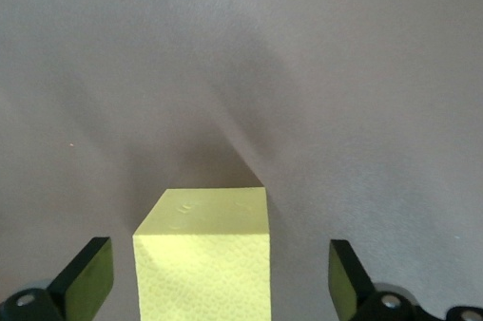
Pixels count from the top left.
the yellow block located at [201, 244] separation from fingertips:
0.01 m.
